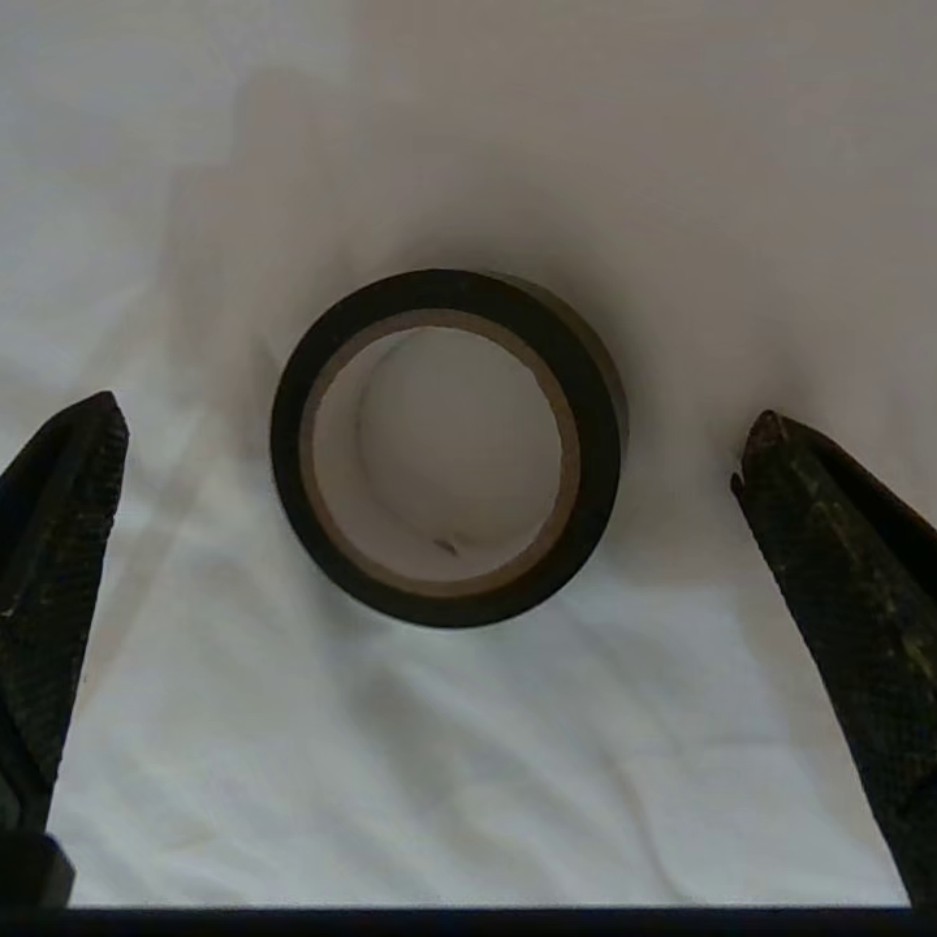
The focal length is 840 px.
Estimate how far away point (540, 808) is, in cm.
15.7
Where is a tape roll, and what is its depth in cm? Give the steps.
Pixel: (431, 583)
Opposite edges: (426, 625), (465, 272)
Size in the image = sqrt((465 - 426)**2 + (625 - 272)**2) = 355 px
True size ~ 5.7 cm
Distance from the camera = focal length * true size / size in the image = 840 * 5.7 / 355 = 13.5 cm
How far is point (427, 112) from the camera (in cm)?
13.1
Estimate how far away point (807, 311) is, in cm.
12.2
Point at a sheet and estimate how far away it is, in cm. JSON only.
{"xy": [854, 206], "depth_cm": 11.7}
